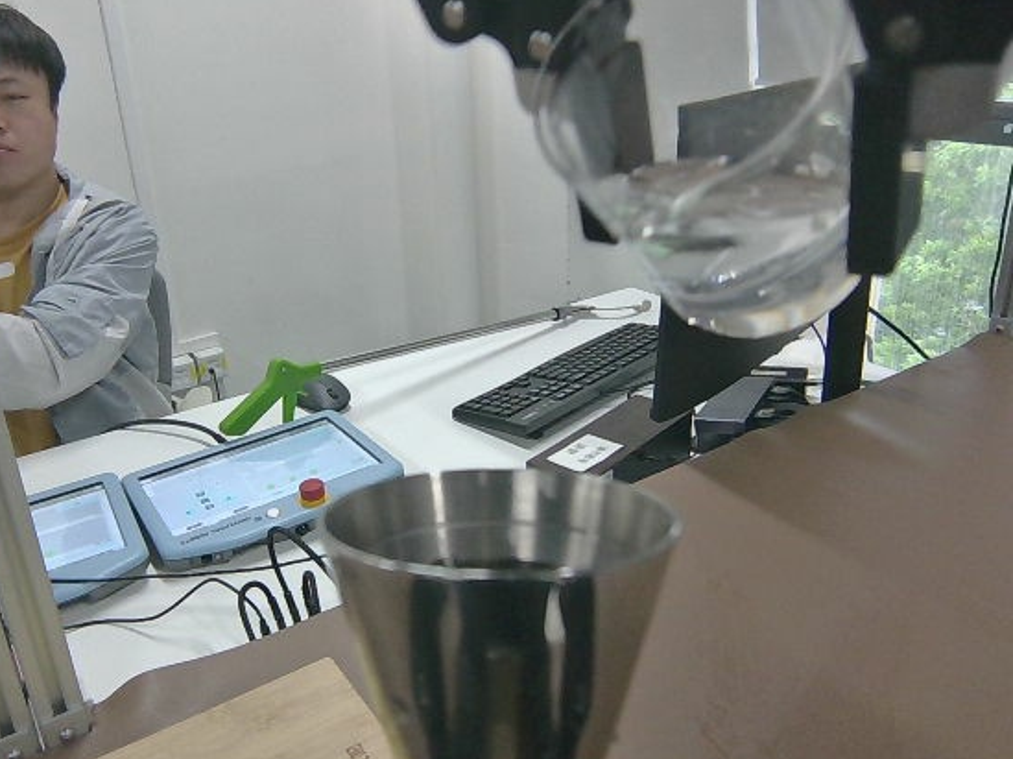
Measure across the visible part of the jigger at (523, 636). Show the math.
Actual span ≈ 3.7 cm
Edges: (349, 636), (644, 636)
Span in the image = 644 - 349 = 295 px
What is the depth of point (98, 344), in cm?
121.6
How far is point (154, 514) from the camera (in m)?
0.98
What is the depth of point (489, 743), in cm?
10.3
